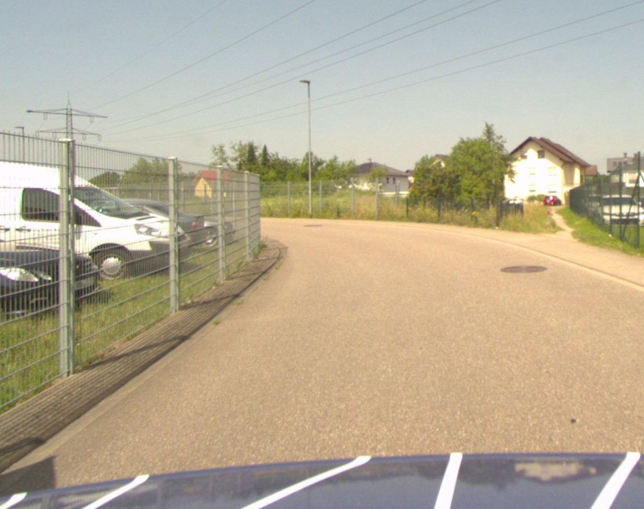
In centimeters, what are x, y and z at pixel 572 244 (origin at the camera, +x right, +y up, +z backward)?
(678, 18, -1315)

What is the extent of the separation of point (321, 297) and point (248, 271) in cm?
363

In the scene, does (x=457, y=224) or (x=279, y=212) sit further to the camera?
(x=279, y=212)

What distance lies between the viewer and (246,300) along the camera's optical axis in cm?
950

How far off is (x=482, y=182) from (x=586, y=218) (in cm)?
2620

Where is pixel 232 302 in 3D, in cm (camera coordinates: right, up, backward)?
(-130, -73, -912)

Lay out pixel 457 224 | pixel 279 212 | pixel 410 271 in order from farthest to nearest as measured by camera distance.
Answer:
pixel 279 212, pixel 457 224, pixel 410 271

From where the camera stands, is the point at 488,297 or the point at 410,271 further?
the point at 410,271

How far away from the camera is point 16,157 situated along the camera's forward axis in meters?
4.66

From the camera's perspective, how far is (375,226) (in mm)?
23433

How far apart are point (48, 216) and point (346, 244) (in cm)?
1225

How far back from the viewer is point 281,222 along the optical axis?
95.0 feet

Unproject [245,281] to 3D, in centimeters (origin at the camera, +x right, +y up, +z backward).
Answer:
(-136, -50, -1109)

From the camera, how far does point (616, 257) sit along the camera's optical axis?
1034cm

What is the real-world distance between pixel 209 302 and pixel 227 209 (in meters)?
2.24

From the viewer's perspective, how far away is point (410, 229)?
2134cm

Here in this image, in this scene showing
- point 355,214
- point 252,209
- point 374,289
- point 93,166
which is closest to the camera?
point 93,166

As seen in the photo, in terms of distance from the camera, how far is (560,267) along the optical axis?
981 cm

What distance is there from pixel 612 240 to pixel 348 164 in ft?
220

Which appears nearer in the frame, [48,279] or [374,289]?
[48,279]

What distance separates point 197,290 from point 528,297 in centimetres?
554

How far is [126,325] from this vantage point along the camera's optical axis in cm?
792

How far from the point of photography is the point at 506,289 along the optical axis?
840cm
